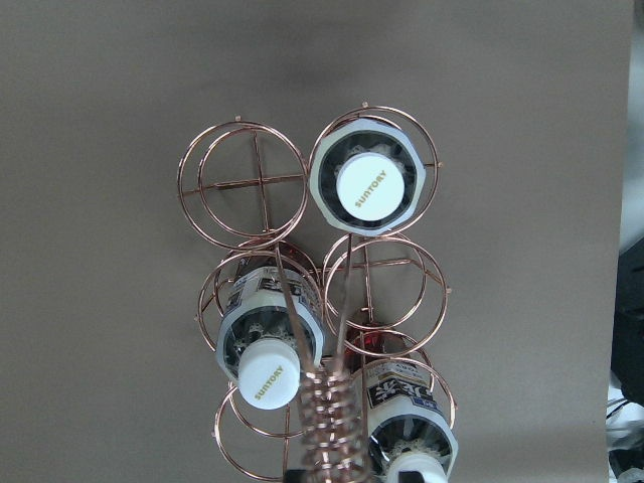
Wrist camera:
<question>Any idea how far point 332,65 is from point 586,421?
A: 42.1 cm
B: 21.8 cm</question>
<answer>A</answer>
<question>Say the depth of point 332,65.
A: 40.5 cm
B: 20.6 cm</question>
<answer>A</answer>
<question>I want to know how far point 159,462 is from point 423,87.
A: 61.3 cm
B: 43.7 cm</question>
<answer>B</answer>
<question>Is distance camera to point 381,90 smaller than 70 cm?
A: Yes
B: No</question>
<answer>A</answer>
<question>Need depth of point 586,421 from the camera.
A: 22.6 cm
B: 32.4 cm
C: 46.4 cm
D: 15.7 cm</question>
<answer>C</answer>
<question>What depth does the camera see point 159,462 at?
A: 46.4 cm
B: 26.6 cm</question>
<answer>A</answer>
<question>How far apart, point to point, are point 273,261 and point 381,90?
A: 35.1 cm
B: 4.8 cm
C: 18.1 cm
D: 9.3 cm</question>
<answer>C</answer>
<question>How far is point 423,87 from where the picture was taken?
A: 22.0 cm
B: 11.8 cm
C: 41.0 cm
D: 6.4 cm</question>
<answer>C</answer>
